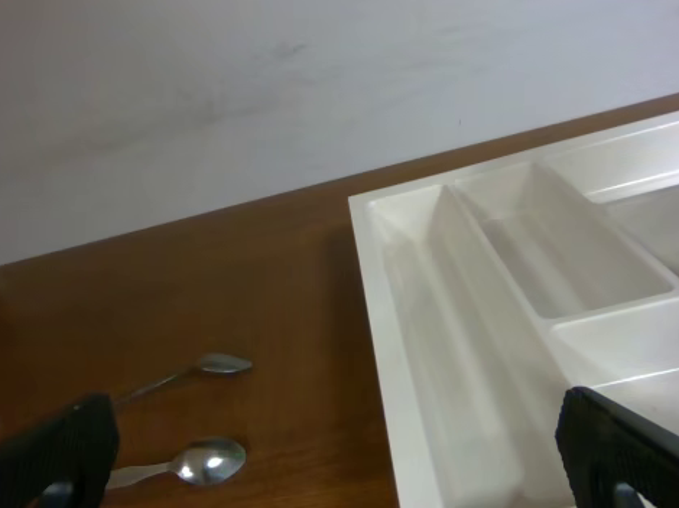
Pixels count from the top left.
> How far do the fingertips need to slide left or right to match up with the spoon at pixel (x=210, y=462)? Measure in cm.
7.9 cm left, approximately.
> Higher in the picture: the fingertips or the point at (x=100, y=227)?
The point at (x=100, y=227) is higher in the picture.
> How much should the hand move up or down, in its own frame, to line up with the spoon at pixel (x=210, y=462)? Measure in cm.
The TCP, moving up or down in the tool frame to center on the spoon at pixel (x=210, y=462), needs to go 16.7 cm down.
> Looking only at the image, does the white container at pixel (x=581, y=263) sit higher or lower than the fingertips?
The white container at pixel (x=581, y=263) is higher in the image.
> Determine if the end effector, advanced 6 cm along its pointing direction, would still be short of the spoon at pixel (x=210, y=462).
Yes
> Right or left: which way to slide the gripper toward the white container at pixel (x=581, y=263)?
Right!
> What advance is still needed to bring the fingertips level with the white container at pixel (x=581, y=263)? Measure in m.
The white container at pixel (x=581, y=263) is 0.243 m ahead.
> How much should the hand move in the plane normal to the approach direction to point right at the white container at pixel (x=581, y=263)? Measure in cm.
The sideways and vertical offset from the gripper's axis to the white container at pixel (x=581, y=263) is 18.2 cm right and 9.3 cm down.
